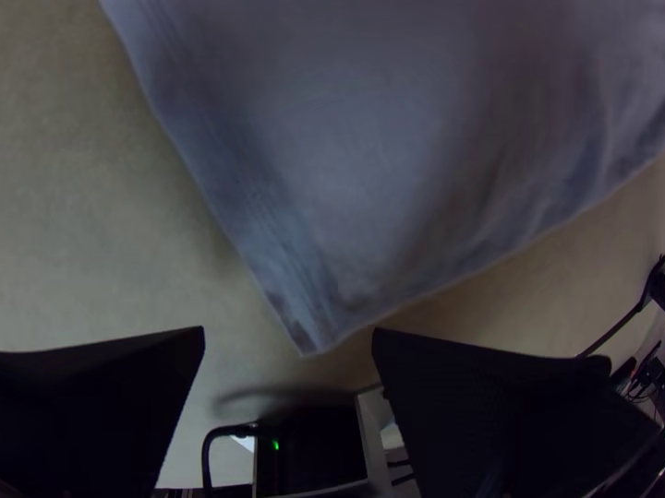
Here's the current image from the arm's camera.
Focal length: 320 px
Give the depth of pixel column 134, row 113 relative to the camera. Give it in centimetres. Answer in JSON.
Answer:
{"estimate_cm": 8.5}
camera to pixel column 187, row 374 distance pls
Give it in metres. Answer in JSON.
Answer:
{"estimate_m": 0.088}
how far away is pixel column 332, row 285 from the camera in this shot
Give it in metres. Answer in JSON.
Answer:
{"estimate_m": 0.128}
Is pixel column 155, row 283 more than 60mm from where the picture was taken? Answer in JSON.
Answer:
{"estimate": true}
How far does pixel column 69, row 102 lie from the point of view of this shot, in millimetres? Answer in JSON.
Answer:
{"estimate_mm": 78}
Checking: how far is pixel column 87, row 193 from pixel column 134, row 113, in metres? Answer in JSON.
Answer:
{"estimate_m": 0.037}
